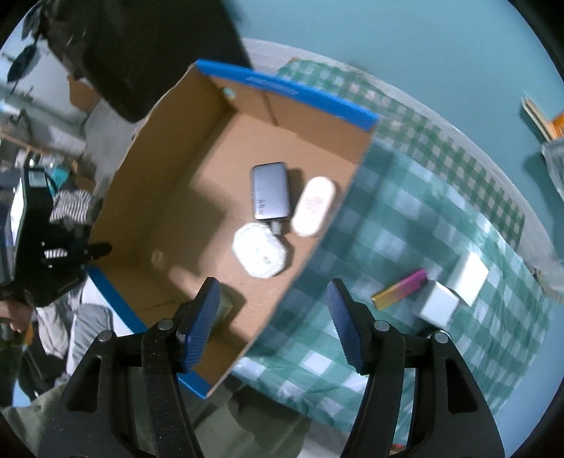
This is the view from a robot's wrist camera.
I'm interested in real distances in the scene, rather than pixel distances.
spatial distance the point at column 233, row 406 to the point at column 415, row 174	17.2 inches
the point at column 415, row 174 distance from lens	9.4 inches
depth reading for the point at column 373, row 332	2.8 inches
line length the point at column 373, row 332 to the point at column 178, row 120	11.5 inches
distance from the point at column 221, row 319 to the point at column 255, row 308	2.0 inches
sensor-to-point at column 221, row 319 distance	10.6 inches
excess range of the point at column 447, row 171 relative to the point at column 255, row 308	9.8 inches
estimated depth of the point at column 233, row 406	10.1 inches
